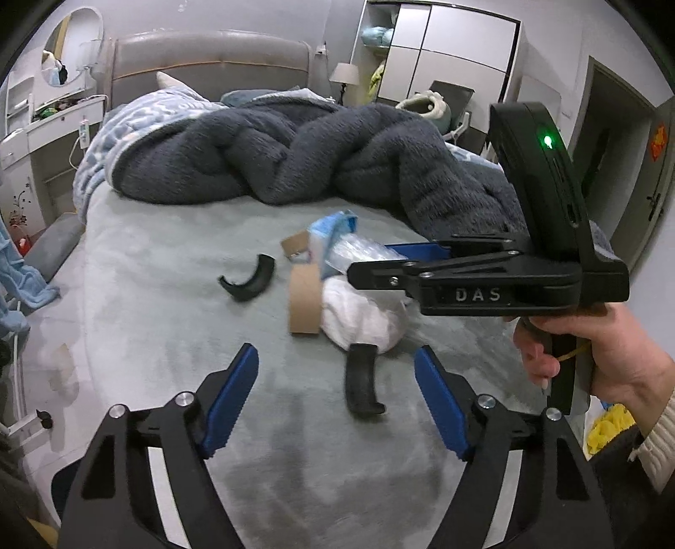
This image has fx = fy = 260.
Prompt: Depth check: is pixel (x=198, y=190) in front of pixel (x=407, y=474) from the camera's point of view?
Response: No

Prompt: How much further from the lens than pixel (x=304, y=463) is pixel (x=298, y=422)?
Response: 0.020 m

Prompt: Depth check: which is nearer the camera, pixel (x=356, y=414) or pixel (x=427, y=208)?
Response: Pixel (x=356, y=414)

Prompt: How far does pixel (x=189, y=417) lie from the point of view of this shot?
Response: 0.064 m

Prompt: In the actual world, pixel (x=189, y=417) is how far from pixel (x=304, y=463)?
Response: 0.089 m

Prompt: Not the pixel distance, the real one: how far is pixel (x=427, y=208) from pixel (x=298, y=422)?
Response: 0.309 m

